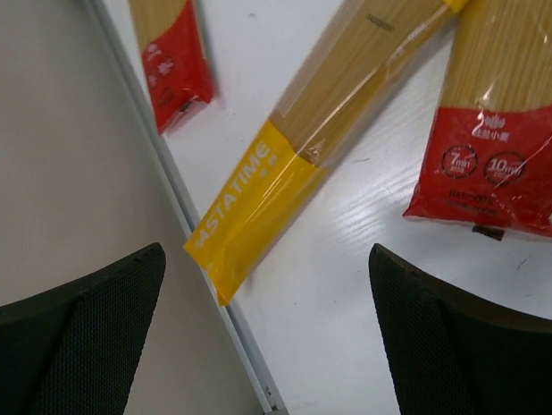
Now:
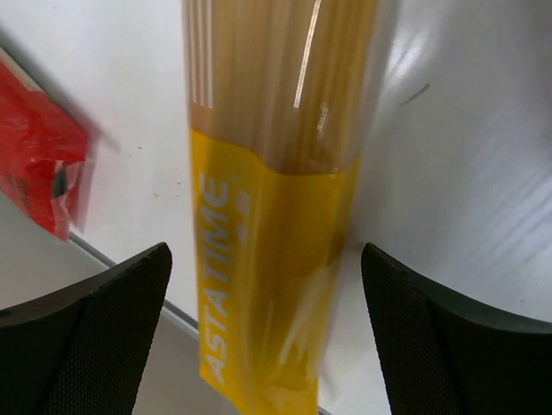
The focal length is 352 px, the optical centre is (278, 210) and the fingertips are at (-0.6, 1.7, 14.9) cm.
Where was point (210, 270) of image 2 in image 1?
[235, 184]
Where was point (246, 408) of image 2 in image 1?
[209, 257]
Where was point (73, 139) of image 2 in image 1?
[209, 91]
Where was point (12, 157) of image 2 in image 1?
[177, 82]
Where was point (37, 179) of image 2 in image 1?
[179, 98]
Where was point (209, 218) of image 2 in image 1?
[251, 160]
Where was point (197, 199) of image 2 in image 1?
[251, 150]
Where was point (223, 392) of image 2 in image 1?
[196, 254]
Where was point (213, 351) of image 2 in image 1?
[207, 228]
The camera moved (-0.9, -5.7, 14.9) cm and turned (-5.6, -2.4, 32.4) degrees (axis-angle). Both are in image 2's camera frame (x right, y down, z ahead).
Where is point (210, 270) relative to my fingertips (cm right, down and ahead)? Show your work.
Match in image 1: (235, 184)
Lens distortion: small
Corrected for the turn = (235, 184) rotated by (5.6, 2.4, -32.4) degrees = (232, 174)
Shift in y = 174 - 270 = -96 px
Pixels from centre = 174 - 210 = -36 px
Depth = (focal length × move down - pixels from centre × move ahead) / shift = (352 × (-5.7) - (-36) × 14.9) / (-96) = (-2006.4 - (-536.4)) / (-96) = -1470 / (-96) = 15.3 cm
Right of the camera = (x - centre x) × depth / focal length = (210 - 278) × 15.3 / 352 = -3.0 cm
Down from the camera = (y - centre y) × depth / focal length = (270 - 210) × 15.3 / 352 = 2.6 cm
Offset = (right, down, depth) - fingertips = (-3.0, 2.6, 15.3) - (-0.6, 1.7, 14.9) = (-2.4, 0.9, 0.4) cm
Between the fingers? maybe
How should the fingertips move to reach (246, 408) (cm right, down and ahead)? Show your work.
Match in image 1: (209, 257)
Lens distortion: small
Corrected for the turn = (209, 257) rotated by (5.6, 2.4, -32.4) degrees = (250, 249)
Shift in y = 249 - 408 = -159 px
Pixels from centre = 249 - 210 = 39 px
Depth = (focal length × move down - pixels from centre × move ahead) / shift = (352 × (-5.7) - 39 × 14.9) / (-159) = (-2006.4 - 581.1) / (-159) = -2587.5 / (-159) = 16.3 cm
Right of the camera = (x - centre x) × depth / focal length = (246 - 278) × 16.3 / 352 = -1.5 cm
Down from the camera = (y - centre y) × depth / focal length = (408 - 210) × 16.3 / 352 = 9.2 cm
Offset = (right, down, depth) - fingertips = (-1.5, 9.2, 16.3) - (-0.6, 1.7, 14.9) = (-0.9, 7.5, 1.4) cm
Between the fingers? no
